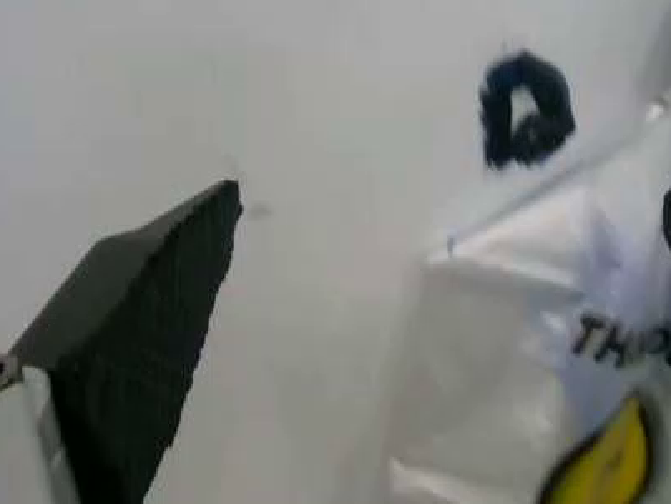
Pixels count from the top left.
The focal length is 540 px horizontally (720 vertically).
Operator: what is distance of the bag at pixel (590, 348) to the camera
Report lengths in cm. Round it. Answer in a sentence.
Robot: The bag at pixel (590, 348) appears at a camera distance of 28 cm.
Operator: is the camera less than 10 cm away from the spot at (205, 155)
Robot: no
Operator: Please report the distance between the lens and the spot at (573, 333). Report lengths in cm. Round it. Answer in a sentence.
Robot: The estimated depth of the spot at (573, 333) from the camera is 29 cm.
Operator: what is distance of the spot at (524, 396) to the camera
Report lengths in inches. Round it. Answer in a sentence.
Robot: The depth of the spot at (524, 396) is 12 in.
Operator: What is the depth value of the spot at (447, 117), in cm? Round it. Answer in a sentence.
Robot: The spot at (447, 117) appears at a camera distance of 30 cm.
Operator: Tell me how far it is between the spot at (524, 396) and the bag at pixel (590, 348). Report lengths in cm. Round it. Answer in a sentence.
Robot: The direct distance between the spot at (524, 396) and the bag at pixel (590, 348) works out to 4 cm.
